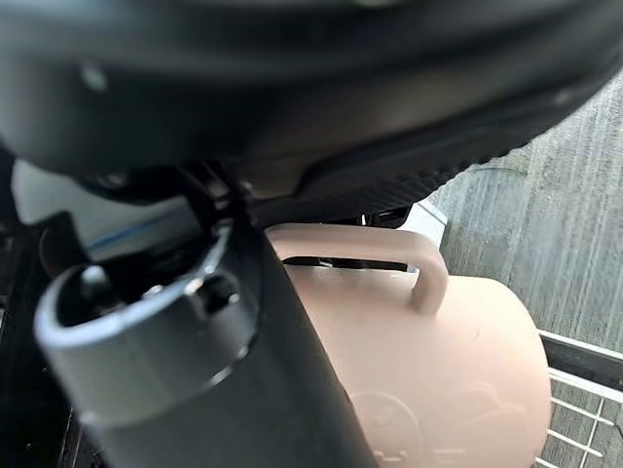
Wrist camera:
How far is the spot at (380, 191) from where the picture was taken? about 7.1 centimetres
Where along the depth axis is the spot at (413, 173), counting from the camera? about 6.3 centimetres
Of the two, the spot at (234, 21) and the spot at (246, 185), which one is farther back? the spot at (246, 185)
